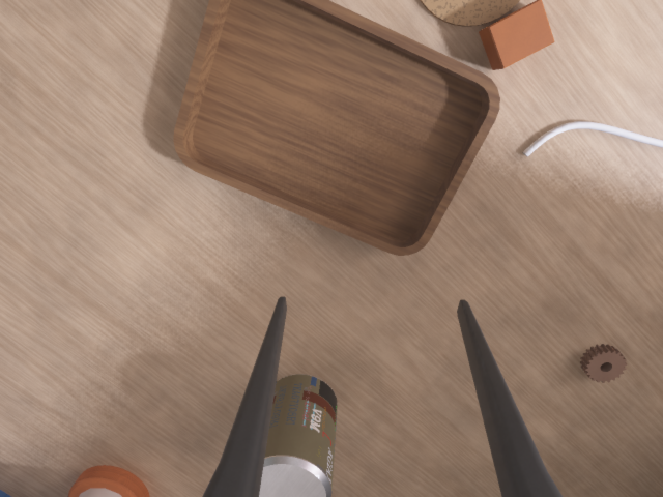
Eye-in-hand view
Measured from the camera, the spot at (36,268) sits behind the can near (300,439) by six centimetres.
Of the gear near (603,362) and the tray near (333,118), the lower depth value goes to the tray.
The real-world distance between the can near (300,439) and the spot at (12,406) is approximately thirty-five centimetres.
From the lens, the spot at (12,406) is about forty-seven centimetres away.
Seen from the camera, the block near (517,35) lies at a depth of twenty-nine centimetres.
Of the spot at (514,361) and the spot at (537,107), the camera is farther from the spot at (514,361).
The distance from the camera to the spot at (107,136) is thirty-five centimetres.
The range from the camera to the spot at (105,441) is forty-eight centimetres.
